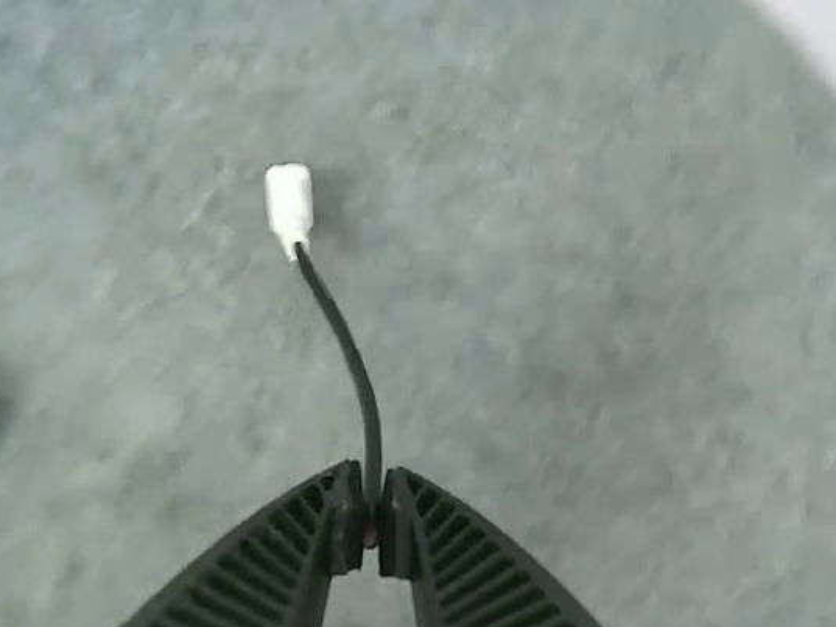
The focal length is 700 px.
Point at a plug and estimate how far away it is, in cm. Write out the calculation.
Location: (288, 204)
Endpoints: (267, 213), (312, 211)
Size in the image = sqrt((312 - 267)^2 + (213 - 211)^2) = 45 px
Real size: about 1.6 cm
Depth = focal length * real size / size in the image = 700 * 1.6 / 45 = 24.9 cm
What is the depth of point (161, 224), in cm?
25.3
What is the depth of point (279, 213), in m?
0.246
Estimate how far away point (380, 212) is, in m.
0.276
